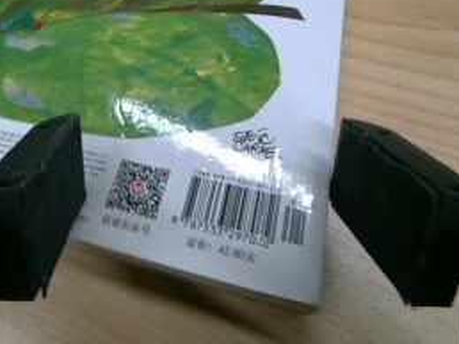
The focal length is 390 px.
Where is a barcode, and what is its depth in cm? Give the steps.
Position in the image: (237, 207)
Opposite edges: (188, 196), (276, 218)
Span in the image = √((276 - 188)² + (218 - 196)²) = 91 px
Actual span ≈ 2.1 cm
Distance from the camera = focal length × actual span / span in the image = 390 × 2.1 / 91 = 9.0 cm
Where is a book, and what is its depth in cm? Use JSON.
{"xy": [31, 18], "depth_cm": 13.5}
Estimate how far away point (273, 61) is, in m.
0.116
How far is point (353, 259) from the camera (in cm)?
10.8
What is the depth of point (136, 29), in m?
0.128
